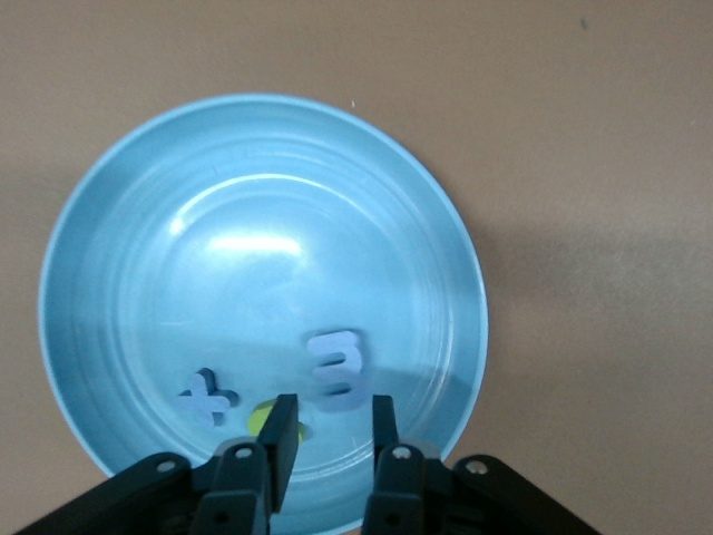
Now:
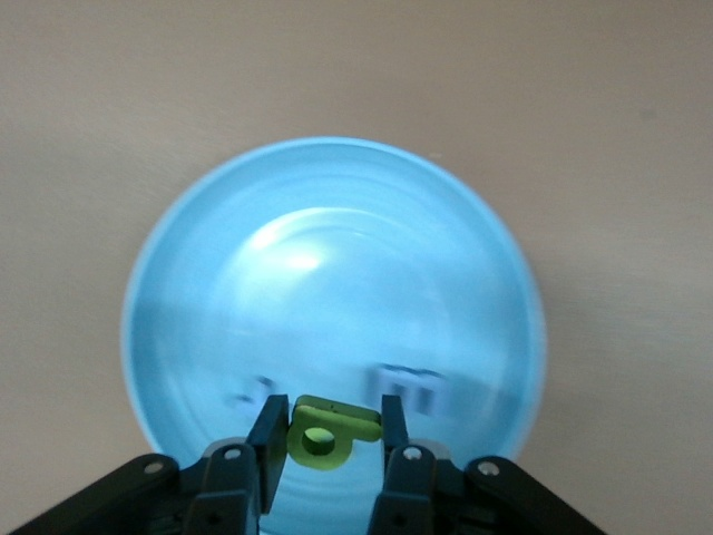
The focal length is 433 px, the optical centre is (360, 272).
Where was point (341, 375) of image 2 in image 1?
[286, 356]
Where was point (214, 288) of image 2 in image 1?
[136, 279]
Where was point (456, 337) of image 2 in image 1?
[404, 299]
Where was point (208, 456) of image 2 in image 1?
on the gripper
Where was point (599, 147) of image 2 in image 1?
[538, 69]
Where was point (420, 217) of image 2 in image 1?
[345, 173]
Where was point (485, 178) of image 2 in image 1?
[415, 121]
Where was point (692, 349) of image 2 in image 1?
[665, 280]
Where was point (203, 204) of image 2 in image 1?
[104, 189]
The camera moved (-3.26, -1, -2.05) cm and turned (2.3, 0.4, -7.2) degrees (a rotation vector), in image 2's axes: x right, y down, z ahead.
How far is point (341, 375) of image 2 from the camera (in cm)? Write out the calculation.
In image 1: (286, 356)
Lens distortion: small
Corrected for the turn = (286, 356) rotated by (-2.3, -0.4, 7.2) degrees = (271, 364)
Disparity in x = 271 - 341 = -70 px
Pixels from centre = 271 - 360 = -89 px
Depth = (focal length * move right - pixels from centre * move ahead) / disparity = (433 * (-3.26) - (-89) * (-2.05)) / (-70) = (-1411.58 - 182.45) / (-70) = -1594.03 / (-70) = 22.8 cm
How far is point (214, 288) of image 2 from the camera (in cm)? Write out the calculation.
In image 1: (136, 279)
Lens distortion: small
Corrected for the turn = (136, 279) rotated by (-2.3, -0.4, 7.2) degrees = (132, 268)
Disparity in x = 132 - 214 = -82 px
Pixels from centre = 132 - 360 = -228 px
Depth = (focal length * move right - pixels from centre * move ahead) / disparity = (433 * (-3.26) - (-228) * (-2.05)) / (-82) = (-1411.58 - 467.4) / (-82) = -1878.98 / (-82) = 22.9 cm
